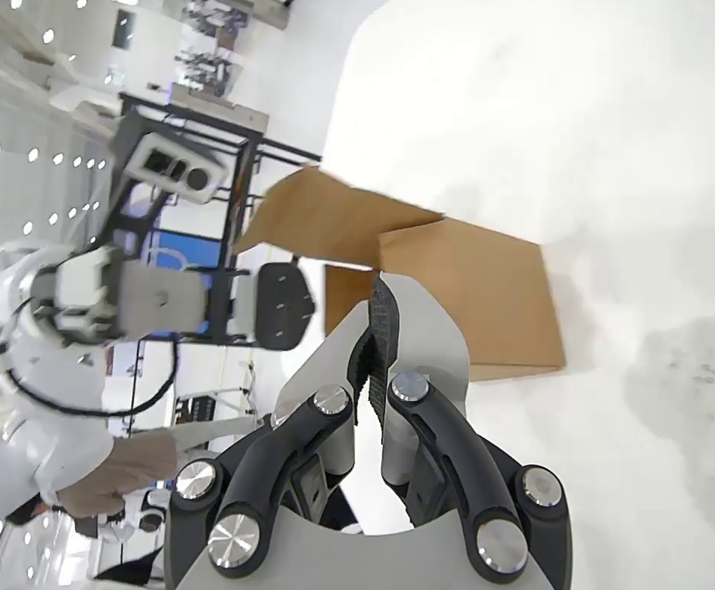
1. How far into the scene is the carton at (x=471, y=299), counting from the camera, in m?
around 0.174m
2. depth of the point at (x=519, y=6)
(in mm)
around 260mm
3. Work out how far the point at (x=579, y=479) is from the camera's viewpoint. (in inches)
around 7.0in
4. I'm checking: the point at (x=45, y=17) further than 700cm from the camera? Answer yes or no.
no
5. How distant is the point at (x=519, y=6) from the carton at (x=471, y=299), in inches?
around 9.9in
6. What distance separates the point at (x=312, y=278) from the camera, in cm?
around 58.6cm
